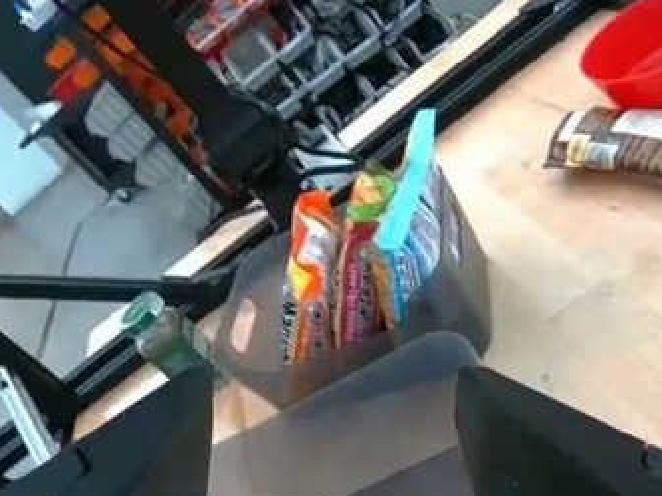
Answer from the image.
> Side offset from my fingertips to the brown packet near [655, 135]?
Right by 24.7 cm.
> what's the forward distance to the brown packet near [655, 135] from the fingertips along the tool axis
34.0 cm.
